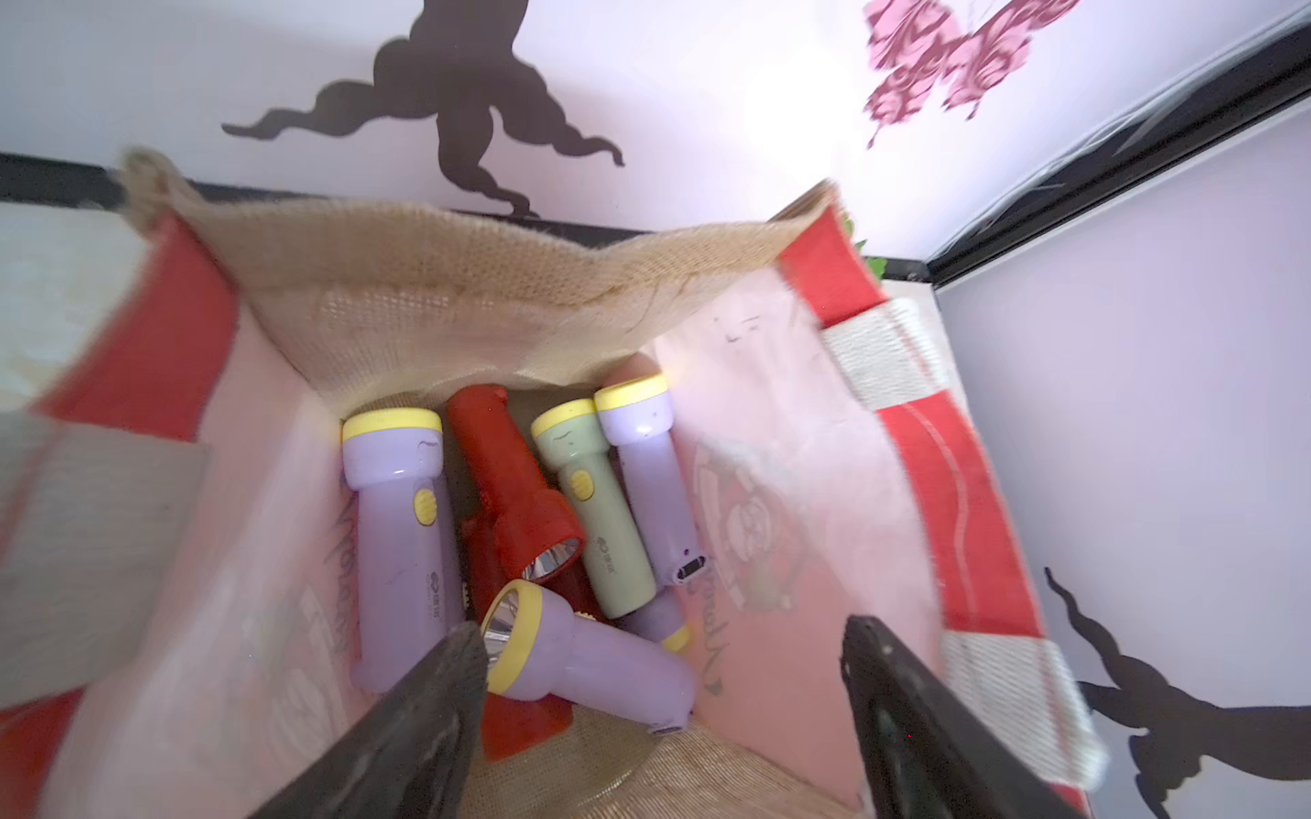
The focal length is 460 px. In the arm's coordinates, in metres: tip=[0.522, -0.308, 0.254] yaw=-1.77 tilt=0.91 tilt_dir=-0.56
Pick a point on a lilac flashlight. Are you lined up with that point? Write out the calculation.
Lilac flashlight: at (397, 553)
Going straight down, the gripper lands at: (537, 611)
Offset right in the image ≈ -0.063 m
Offset up in the image ≈ 0.024 m
Image right, in the arm's axes = (cos(yaw), sin(yaw)) = (cos(-1.77), sin(-1.77)) = (-0.198, -0.980)
Image up, in the arm's axes = (-sin(yaw), cos(yaw)) = (0.980, -0.198)
Move = offset right × image right + offset up × image up = -0.063 × (-0.198, -0.980) + 0.024 × (0.980, -0.198) = (0.036, 0.057) m
Goal = tip + move = (0.522, -0.308) + (0.036, 0.057) = (0.558, -0.251) m
Length of the move = √(0.036² + 0.057²) = 0.067 m
Lined up (within 0.02 m)? 0.067 ≥ 0.02, so no
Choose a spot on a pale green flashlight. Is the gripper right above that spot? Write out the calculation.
Pale green flashlight: at (602, 524)
Going straight down, the gripper lands at: (537, 611)
Offset right in the image ≈ 0.039 m
Offset up in the image ≈ 0.041 m
Image right, in the arm's axes = (cos(yaw), sin(yaw)) = (cos(-1.77), sin(-1.77)) = (-0.198, -0.980)
Image up, in the arm's axes = (-sin(yaw), cos(yaw)) = (0.980, -0.198)
Move = offset right × image right + offset up × image up = 0.039 × (-0.198, -0.980) + 0.041 × (0.980, -0.198) = (0.032, -0.046) m
Goal = tip + move = (0.522, -0.308) + (0.032, -0.046) = (0.554, -0.354) m
Length of the move = √(0.032² + (-0.046)²) = 0.056 m
Lined up (within 0.02 m)? 0.056 ≥ 0.02, so no
